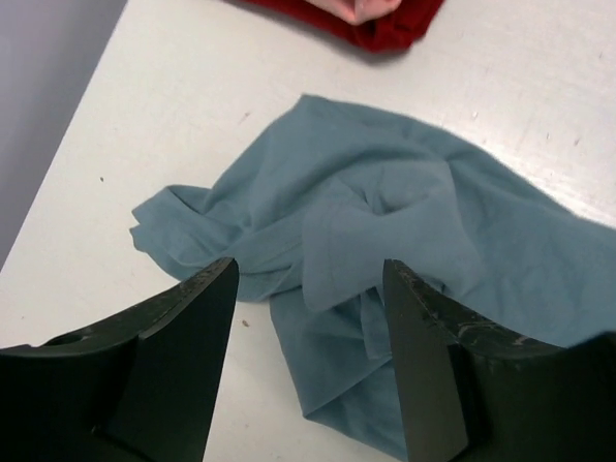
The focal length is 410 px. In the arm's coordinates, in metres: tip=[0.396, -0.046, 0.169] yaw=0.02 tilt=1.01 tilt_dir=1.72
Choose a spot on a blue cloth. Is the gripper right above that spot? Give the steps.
Blue cloth: at (345, 187)
Going straight down, the gripper lands at: (337, 268)
Error right in the picture ≈ -0.005 m
Error up in the picture ≈ 0.052 m
Picture right, in the arm's axes = (cos(yaw), sin(yaw)) = (cos(0.02), sin(0.02)) = (1.000, 0.020)
Picture up, in the arm's axes = (-sin(yaw), cos(yaw)) = (-0.020, 1.000)
Move = error right * picture right + error up * picture up = -0.005 * (1.000, 0.020) + 0.052 * (-0.020, 1.000) = (-0.006, 0.052) m
Goal = tip + move = (0.396, -0.046) + (-0.006, 0.052) = (0.390, 0.006) m
Length of the move = sqrt((-0.006)^2 + 0.052^2) = 0.052 m
Lined up (within 0.02 m)? 0.052 >= 0.02, so no
